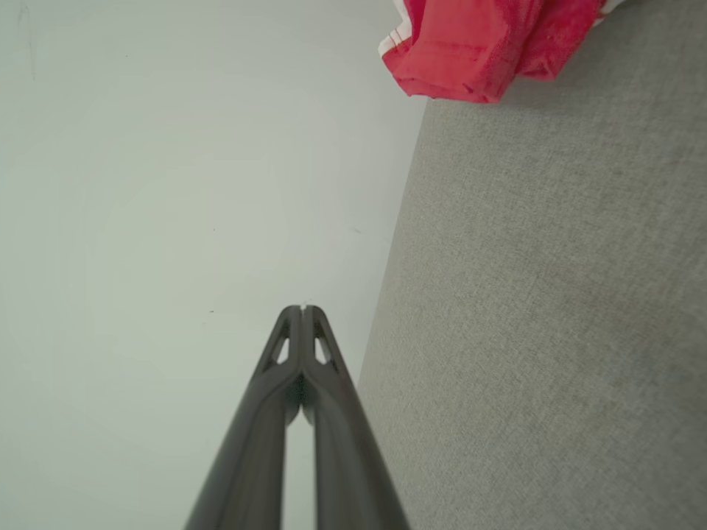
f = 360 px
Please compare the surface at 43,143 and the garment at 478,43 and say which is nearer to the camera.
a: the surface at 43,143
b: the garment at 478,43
b
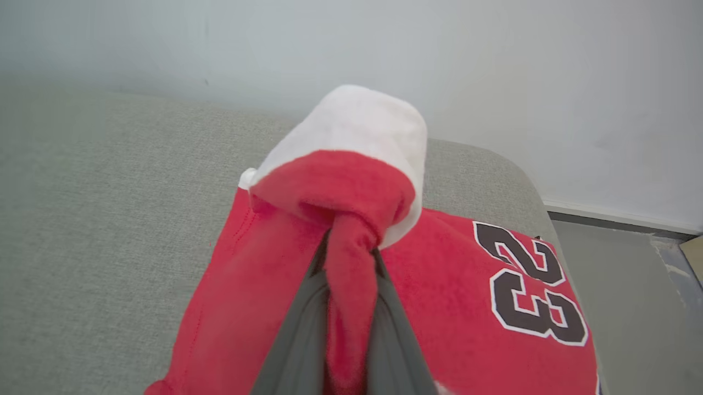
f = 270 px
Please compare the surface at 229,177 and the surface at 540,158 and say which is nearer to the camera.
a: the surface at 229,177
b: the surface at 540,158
a
